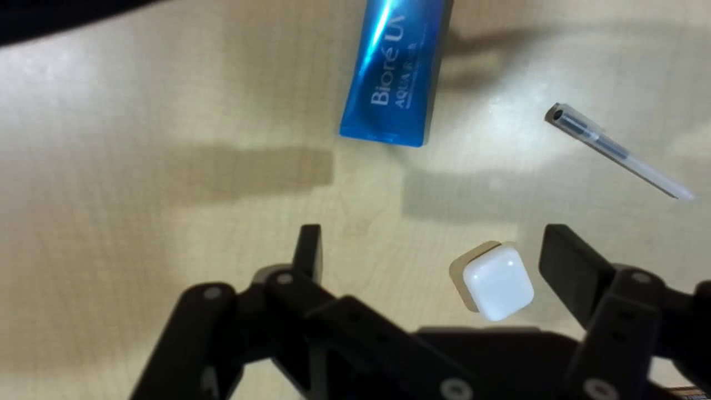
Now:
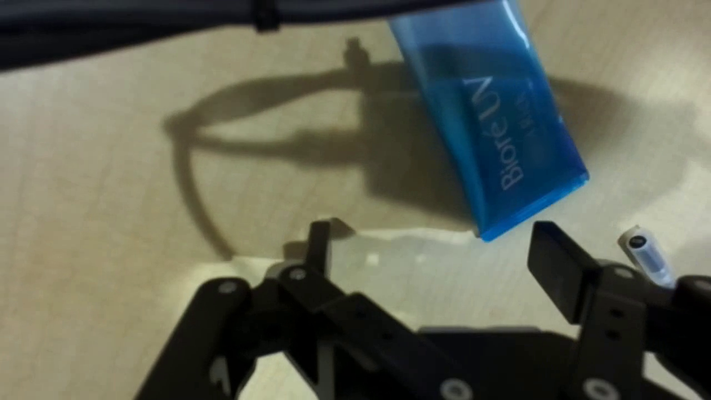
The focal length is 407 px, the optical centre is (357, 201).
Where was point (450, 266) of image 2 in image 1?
[414, 167]
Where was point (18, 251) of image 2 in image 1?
[160, 211]
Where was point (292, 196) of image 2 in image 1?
[294, 145]
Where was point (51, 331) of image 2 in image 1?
[187, 254]
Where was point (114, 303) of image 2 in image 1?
[215, 232]
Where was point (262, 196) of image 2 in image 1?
[277, 150]
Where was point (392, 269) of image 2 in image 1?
[374, 177]
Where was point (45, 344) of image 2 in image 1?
[186, 262]
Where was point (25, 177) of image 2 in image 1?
[153, 170]
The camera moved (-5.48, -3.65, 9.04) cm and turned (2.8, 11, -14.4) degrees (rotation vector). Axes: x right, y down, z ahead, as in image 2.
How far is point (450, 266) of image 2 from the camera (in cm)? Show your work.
In image 1: (414, 167)
Lens distortion: small
Without the rotation = (414, 167) rotated by (-2.8, -11, 14.4) degrees = (340, 192)
Parallax in x = 340 − 450 = -110 px
Pixels from centre = 340 − 357 = -17 px
Depth = (focal length × move right − pixels from centre × move ahead) ÷ parallax = (407 × (-5.48) − (-17) × 9.04) ÷ (-110) = (-2230.36 − (-153.68)) ÷ (-110) = -2076.68 ÷ (-110) = 18.9 cm
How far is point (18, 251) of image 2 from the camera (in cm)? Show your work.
In image 1: (160, 211)
Lens distortion: small
Without the rotation = (160, 211) rotated by (-2.8, -11, 14.4) degrees = (55, 167)
Parallax in y = 167 − 251 = -84 px
Pixels from centre = 167 − 201 = -34 px
Depth = (focal length × move down − pixels from centre × move ahead) ÷ parallax = (407 × (-3.65) − (-34) × 9.04) ÷ (-84) = (-1485.55 − (-307.36)) ÷ (-84) = -1178.19 ÷ (-84) = 14.0 cm
